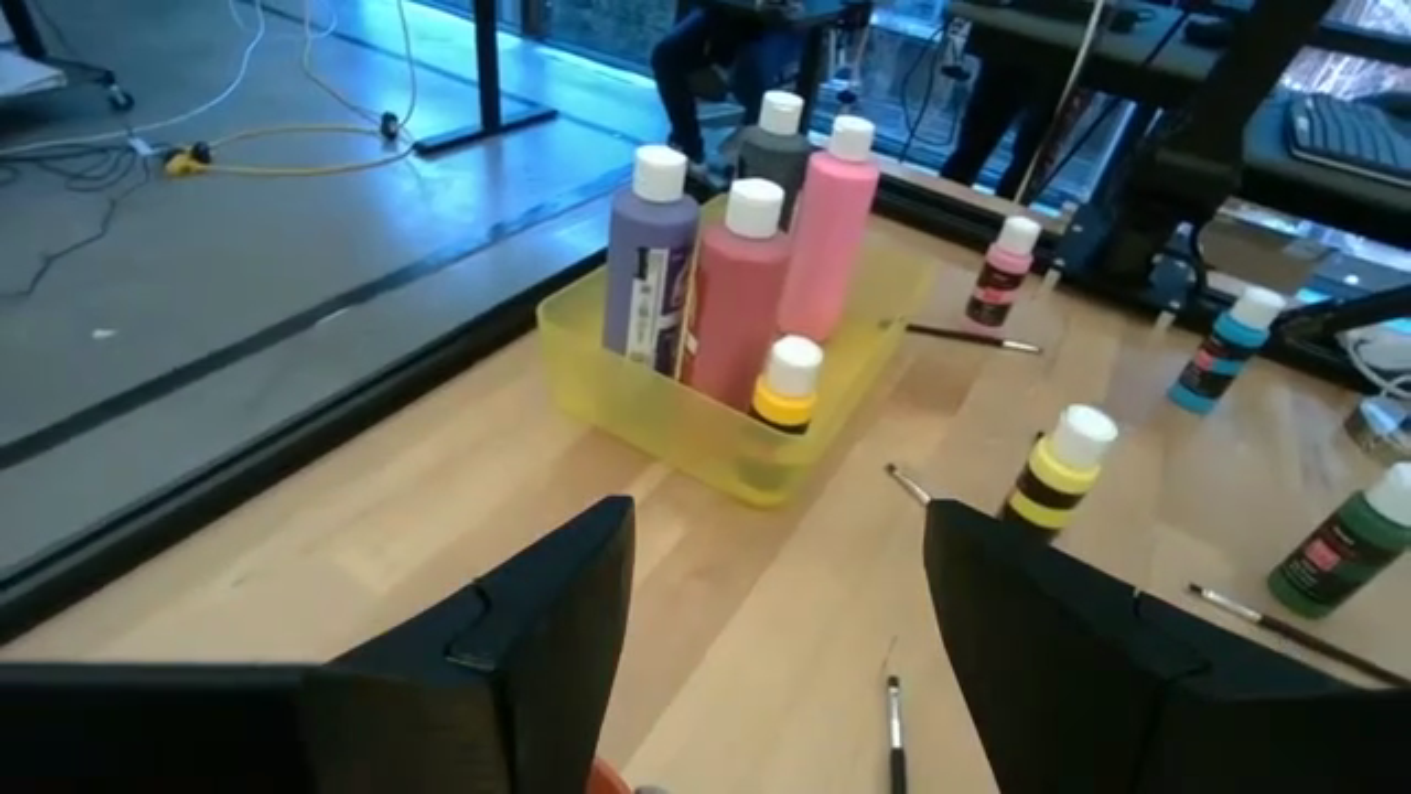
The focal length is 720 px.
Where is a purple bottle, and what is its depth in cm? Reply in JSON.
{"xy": [653, 223], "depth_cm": 38.1}
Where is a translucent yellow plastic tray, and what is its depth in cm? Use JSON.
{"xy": [664, 417], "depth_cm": 40.6}
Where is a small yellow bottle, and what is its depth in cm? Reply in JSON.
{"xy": [1061, 473], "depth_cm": 36.6}
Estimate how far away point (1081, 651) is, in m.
0.068
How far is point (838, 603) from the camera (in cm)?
37.3
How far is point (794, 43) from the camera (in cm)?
237.2
